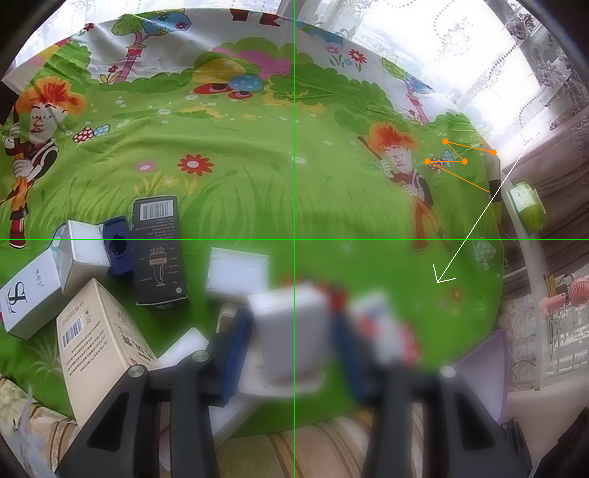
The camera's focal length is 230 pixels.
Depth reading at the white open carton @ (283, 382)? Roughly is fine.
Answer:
112 mm
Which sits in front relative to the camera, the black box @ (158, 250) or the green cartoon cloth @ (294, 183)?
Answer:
The black box
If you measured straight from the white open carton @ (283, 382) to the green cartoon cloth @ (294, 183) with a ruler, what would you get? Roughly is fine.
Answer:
209 mm
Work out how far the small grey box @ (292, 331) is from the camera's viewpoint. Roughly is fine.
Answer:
107 mm
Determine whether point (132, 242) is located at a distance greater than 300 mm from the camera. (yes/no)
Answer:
No
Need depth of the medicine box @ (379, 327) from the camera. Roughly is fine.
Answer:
175 mm
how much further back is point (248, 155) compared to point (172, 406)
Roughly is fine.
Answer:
201 mm
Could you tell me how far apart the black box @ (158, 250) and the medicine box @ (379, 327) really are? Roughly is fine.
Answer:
184 mm
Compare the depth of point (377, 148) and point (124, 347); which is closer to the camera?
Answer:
Point (124, 347)
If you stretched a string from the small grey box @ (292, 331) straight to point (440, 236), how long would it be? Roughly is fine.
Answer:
332 mm
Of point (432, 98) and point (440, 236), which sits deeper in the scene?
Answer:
Point (432, 98)
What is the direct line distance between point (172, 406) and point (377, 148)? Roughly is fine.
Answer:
417 mm
